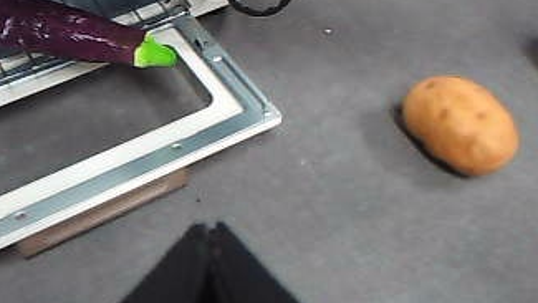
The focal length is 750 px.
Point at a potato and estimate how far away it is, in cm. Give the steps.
Pixel: (451, 113)
Endpoints: (420, 83), (502, 165)
Apparent span = sqrt((502 - 420)^2 + (165 - 83)^2) = 116 px
Physical span ≈ 8.6 cm
Depth = focal length * physical span / apparent span = 750 * 8.6 / 116 = 55.6 cm
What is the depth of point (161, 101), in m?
0.65
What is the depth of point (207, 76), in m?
0.61
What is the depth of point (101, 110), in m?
0.64
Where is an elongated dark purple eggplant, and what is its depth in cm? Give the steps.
Pixel: (2, 17)
Endpoints: (61, 57), (71, 6)
Apparent span = sqrt((71 - 61)^2 + (57 - 6)^2) = 52 px
Physical span ≈ 4.0 cm
Depth = focal length * physical span / apparent span = 750 * 4.0 / 52 = 57.7 cm
